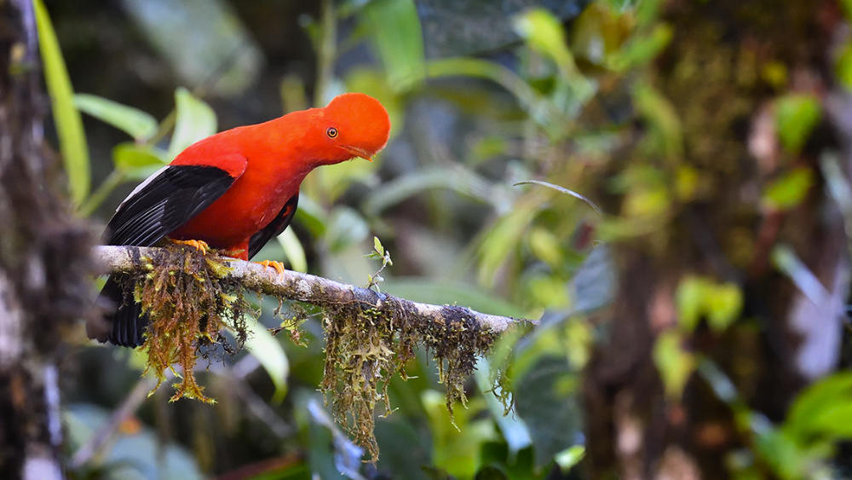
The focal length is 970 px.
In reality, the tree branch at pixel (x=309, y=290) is 1.9 centimetres wide.
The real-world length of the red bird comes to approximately 30.6 centimetres.
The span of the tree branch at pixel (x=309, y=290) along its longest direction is 34.6 centimetres.
